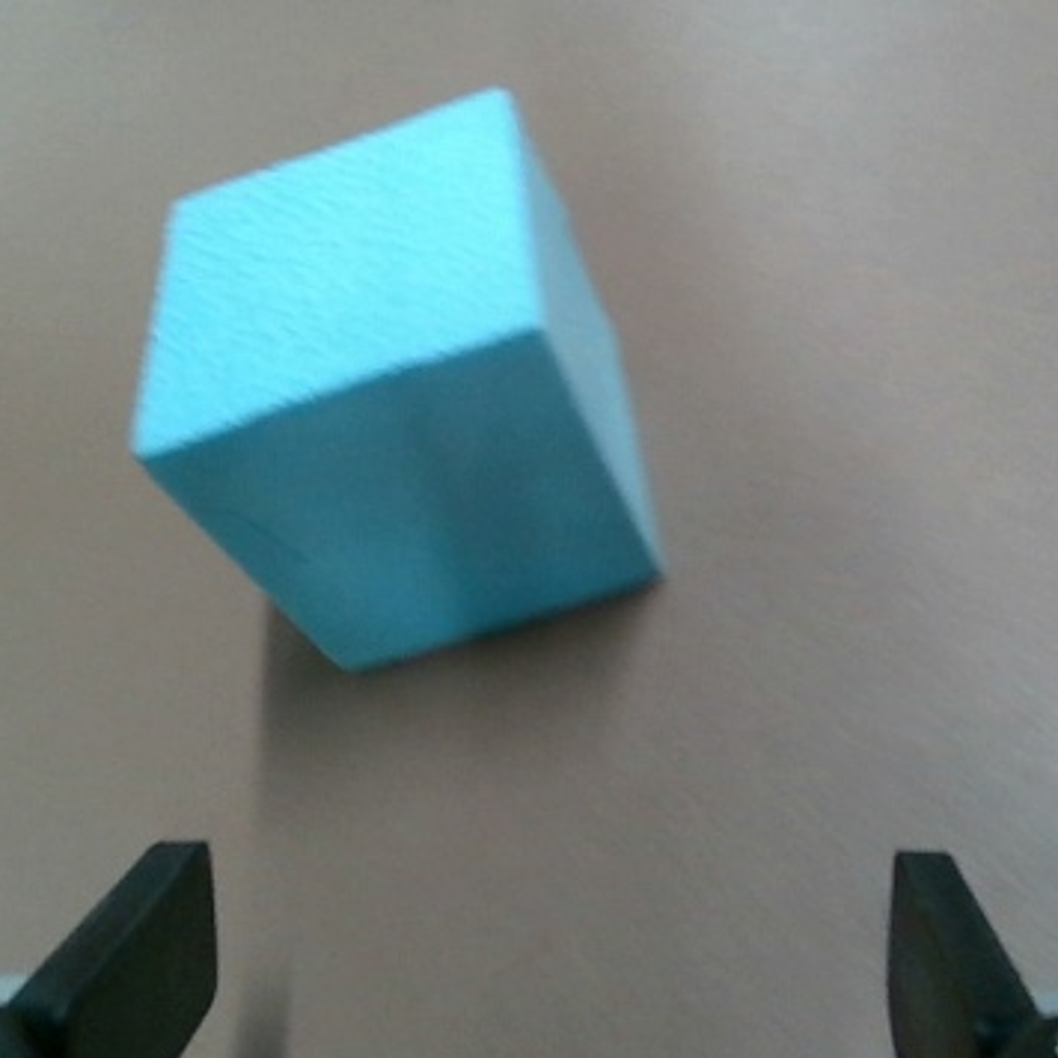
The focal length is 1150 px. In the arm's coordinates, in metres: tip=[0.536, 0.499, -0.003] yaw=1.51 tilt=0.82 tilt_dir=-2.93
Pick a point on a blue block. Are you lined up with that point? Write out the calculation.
Blue block: at (381, 408)
Where the gripper would land if lowered straight down: (579, 892)
Error right in the image ≈ -0.011 m
Error up in the image ≈ 0.049 m
Image right, in the arm's axes = (cos(yaw), sin(yaw)) = (cos(1.51), sin(1.51)) = (0.061, 0.998)
Image up, in the arm's axes = (-sin(yaw), cos(yaw)) = (-0.998, 0.061)
Move = error right * image right + error up * image up = -0.011 * (0.061, 0.998) + 0.049 * (-0.998, 0.061) = (-0.050, -0.008) m
New position = tip + move = (0.536, 0.499) + (-0.050, -0.008) = (0.486, 0.491) m
Length of the move = sqrt((-0.050)^2 + (-0.008)^2) = 0.051 m
Lined up (within 0.02 m)? 0.051 >= 0.02, so no
